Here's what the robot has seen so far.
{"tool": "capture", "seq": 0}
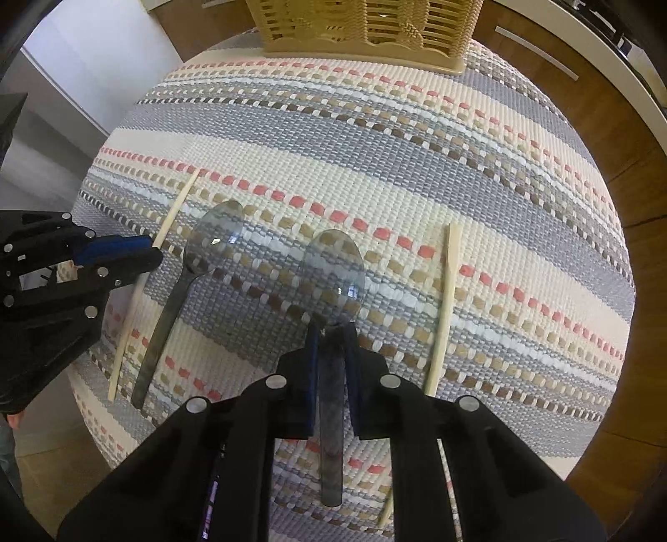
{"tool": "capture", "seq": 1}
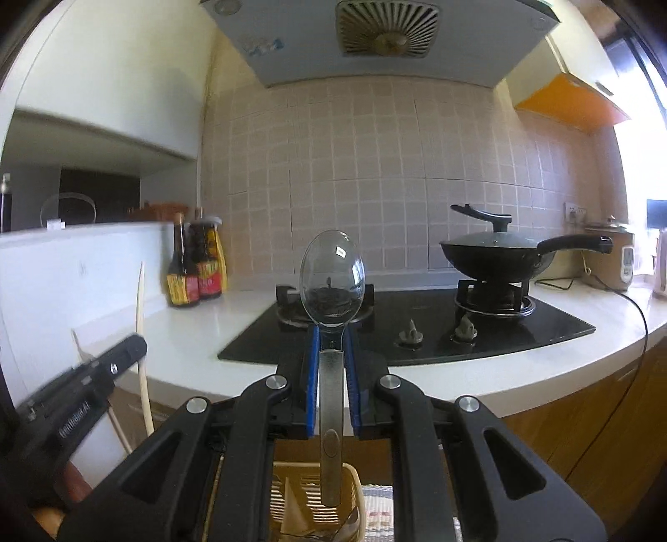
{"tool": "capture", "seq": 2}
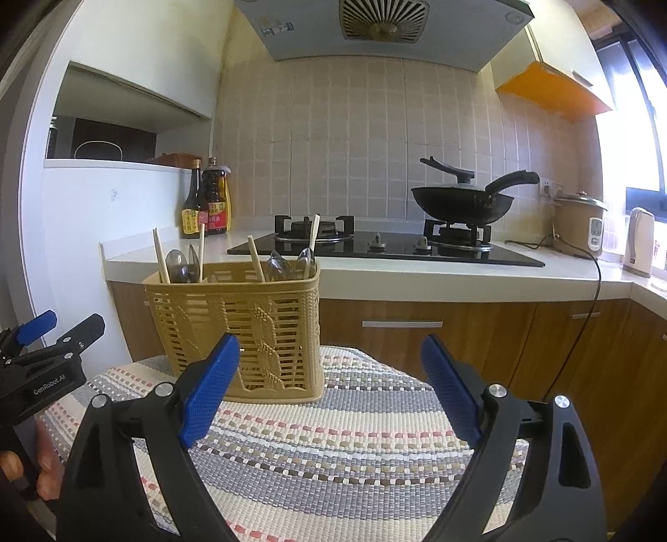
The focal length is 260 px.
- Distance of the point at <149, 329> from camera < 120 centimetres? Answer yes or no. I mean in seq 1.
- Yes
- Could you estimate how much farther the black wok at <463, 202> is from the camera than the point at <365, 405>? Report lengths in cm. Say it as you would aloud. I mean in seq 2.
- Thirty centimetres
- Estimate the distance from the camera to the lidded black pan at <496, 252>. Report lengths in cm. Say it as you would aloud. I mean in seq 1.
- Forty-two centimetres
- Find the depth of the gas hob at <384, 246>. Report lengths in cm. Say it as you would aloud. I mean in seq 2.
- Fifty-three centimetres
